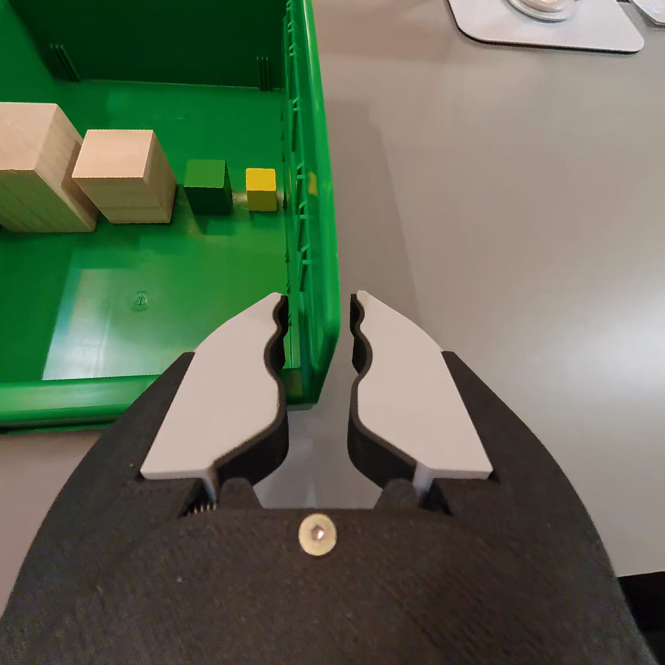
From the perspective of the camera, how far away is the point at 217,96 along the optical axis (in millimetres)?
257

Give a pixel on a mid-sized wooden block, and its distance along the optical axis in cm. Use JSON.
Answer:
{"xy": [124, 176], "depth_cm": 17.0}

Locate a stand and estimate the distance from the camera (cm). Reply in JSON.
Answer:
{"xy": [541, 17], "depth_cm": 35.3}

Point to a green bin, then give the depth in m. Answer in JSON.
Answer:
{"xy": [315, 228], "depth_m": 0.115}

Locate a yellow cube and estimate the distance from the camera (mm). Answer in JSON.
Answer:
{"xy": [260, 189], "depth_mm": 205}

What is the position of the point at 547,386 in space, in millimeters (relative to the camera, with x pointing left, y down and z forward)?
(-136, 33, 208)

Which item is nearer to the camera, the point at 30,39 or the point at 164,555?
the point at 164,555

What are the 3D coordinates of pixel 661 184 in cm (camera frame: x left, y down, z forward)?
(-29.2, -13.4, 28.7)

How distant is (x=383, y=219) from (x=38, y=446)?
0.252 metres

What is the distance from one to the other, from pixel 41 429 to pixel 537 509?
7.27 inches

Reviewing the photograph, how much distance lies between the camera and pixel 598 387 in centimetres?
21.1

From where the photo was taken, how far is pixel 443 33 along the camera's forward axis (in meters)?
0.334

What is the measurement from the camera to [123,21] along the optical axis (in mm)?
216

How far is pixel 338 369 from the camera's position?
195 mm

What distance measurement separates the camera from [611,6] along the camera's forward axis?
0.387 m

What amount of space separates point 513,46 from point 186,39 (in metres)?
0.341

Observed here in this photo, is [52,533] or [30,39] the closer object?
[52,533]

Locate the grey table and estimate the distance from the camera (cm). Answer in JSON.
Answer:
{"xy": [517, 228], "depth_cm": 25.0}

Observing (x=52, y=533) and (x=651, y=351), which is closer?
(x=52, y=533)

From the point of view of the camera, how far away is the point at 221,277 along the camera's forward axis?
20.2 centimetres

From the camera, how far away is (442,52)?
0.322m

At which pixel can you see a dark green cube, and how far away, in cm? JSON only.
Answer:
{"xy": [206, 191], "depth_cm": 19.7}
